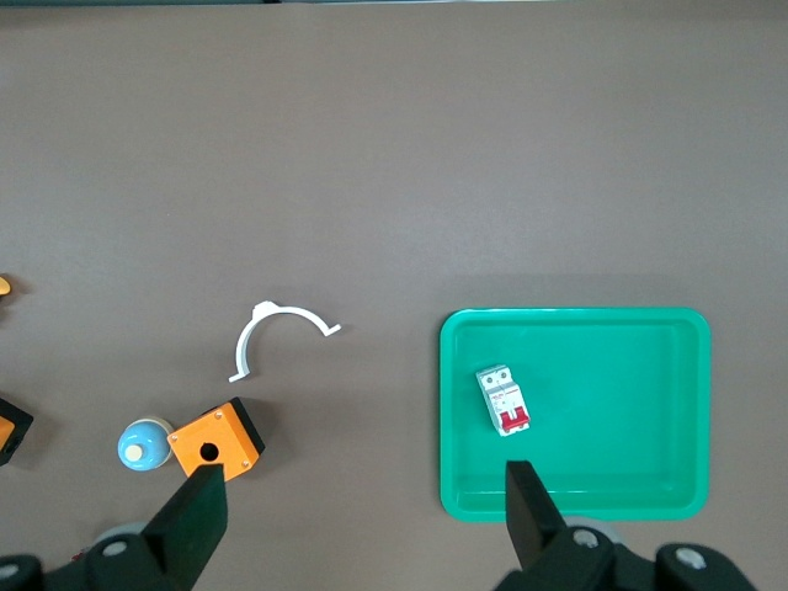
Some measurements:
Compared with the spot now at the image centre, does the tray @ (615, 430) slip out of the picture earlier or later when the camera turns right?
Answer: Later.
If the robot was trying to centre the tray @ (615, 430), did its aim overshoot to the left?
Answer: Yes.
